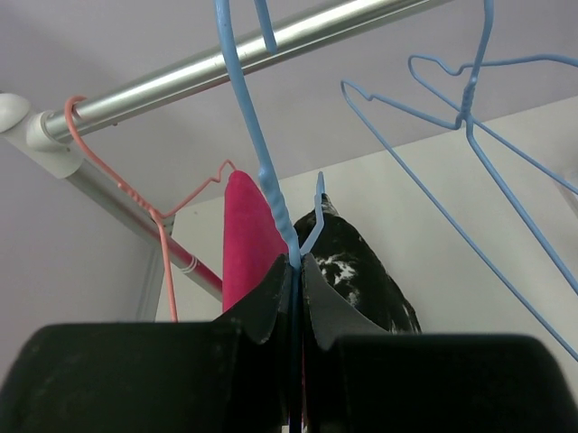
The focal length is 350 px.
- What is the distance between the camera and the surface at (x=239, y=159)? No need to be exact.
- Roughly 74 centimetres.
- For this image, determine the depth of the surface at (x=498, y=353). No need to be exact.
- Close to 3 centimetres.
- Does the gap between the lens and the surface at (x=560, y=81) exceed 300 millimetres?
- Yes.
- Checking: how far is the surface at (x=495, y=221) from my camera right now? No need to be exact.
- About 56 centimetres.
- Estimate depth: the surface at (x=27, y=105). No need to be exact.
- Its depth is about 23 centimetres.
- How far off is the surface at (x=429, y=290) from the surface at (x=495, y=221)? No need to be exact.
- Approximately 16 centimetres.
